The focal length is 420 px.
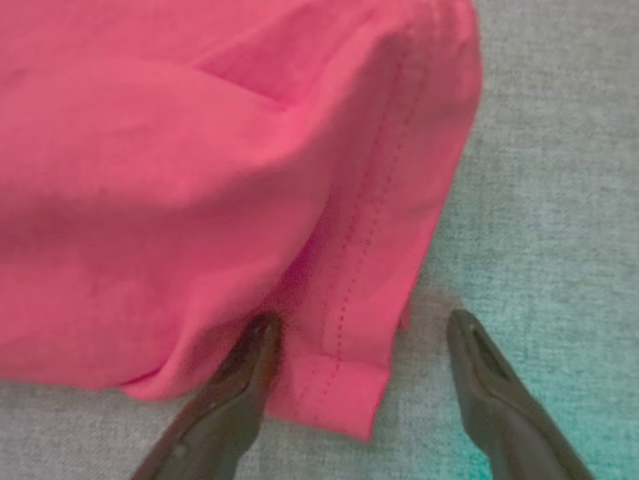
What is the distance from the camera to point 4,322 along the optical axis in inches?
3.76

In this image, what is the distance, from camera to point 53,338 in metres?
0.094

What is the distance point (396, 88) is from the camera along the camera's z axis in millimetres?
77

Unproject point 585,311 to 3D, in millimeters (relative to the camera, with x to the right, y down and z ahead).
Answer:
(63, 17, 93)

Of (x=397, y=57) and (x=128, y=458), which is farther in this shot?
(x=128, y=458)

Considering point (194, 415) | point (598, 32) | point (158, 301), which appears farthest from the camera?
point (598, 32)

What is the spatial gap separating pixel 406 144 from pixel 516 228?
0.040 meters

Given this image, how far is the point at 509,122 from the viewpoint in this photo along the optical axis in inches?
4.29

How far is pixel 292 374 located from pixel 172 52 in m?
0.090

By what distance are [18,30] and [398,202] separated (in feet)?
0.400

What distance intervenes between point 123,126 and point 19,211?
29 millimetres

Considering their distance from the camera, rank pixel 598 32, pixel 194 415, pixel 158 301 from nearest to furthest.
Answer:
pixel 194 415
pixel 158 301
pixel 598 32

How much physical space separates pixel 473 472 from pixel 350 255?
0.056 m

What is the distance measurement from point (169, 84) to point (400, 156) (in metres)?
0.047

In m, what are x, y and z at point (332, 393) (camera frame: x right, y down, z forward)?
(0.003, 0.035, 0.091)

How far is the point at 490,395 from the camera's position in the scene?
7.3 cm

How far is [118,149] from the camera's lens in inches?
3.28

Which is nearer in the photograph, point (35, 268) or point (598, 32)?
point (35, 268)

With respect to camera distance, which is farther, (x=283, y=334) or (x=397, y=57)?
(x=283, y=334)

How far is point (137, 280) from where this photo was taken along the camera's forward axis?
0.092 m

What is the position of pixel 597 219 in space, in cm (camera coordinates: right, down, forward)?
(6.9, -0.5, 9.9)

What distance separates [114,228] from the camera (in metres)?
0.086

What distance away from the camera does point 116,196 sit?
3.23 inches
